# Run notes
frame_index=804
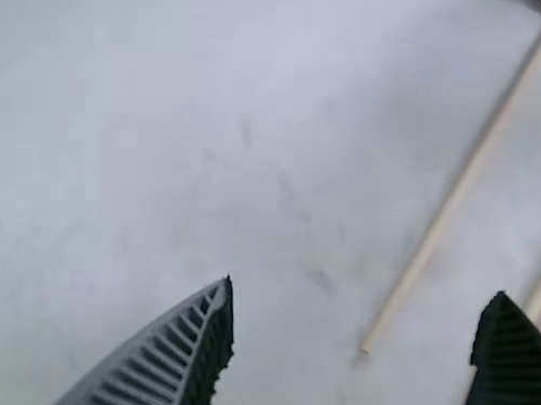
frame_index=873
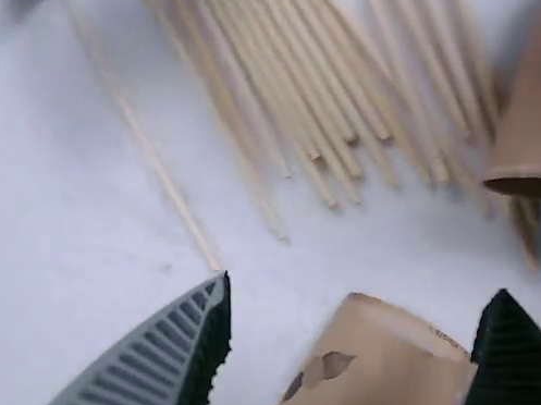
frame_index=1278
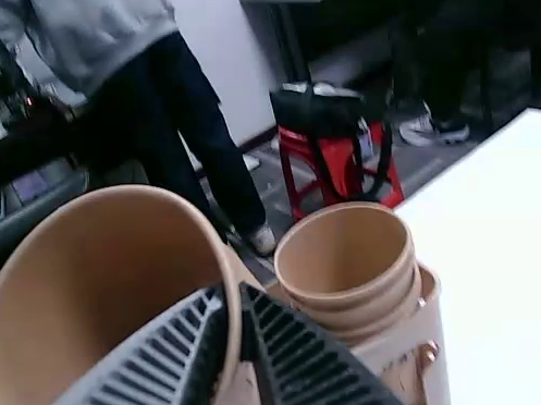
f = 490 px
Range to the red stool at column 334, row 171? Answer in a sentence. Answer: The depth is 1.594 m.
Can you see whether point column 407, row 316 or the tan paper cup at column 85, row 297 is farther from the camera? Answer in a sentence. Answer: The farther one is point column 407, row 316.
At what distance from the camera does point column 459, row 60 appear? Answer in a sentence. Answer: I'd estimate 1.964 m.
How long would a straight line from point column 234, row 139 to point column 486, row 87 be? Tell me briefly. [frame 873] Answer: Approximately 0.126 m.
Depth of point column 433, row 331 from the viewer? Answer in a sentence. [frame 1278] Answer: It's about 0.298 m away.
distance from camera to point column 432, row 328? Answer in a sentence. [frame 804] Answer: I'd estimate 0.191 m.
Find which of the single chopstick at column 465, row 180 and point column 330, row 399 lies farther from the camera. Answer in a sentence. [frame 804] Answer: It would be the single chopstick at column 465, row 180.
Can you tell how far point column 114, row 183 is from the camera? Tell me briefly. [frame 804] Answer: 0.257 m.
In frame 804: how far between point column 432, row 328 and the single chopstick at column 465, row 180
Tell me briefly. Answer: Just about 0.069 m.
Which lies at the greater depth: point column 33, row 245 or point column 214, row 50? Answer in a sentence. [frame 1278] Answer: I think point column 214, row 50.
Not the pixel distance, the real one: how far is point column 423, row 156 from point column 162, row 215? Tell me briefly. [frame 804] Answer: Roughly 0.128 m.
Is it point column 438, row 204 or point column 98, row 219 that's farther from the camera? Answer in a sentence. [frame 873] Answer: The farther one is point column 98, row 219.
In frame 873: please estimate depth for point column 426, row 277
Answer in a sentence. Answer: I'd estimate 0.225 m.
